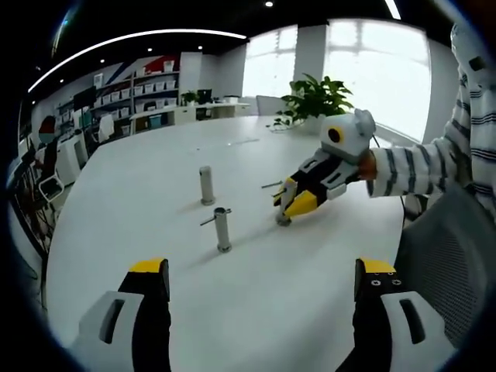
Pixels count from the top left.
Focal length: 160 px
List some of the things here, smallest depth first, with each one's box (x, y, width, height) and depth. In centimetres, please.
white desk: [46, 116, 357, 256], 15.2 cm
green potted plant: [274, 74, 79, 60], 77.5 cm
white office chair: [256, 95, 31, 21], 138.4 cm
green potted plant: [181, 91, 18, 15], 271.9 cm
white storage bin: [134, 85, 9, 11], 319.1 cm
white storage bin: [164, 60, 10, 12], 333.2 cm
white storage bin: [155, 81, 10, 10], 353.2 cm

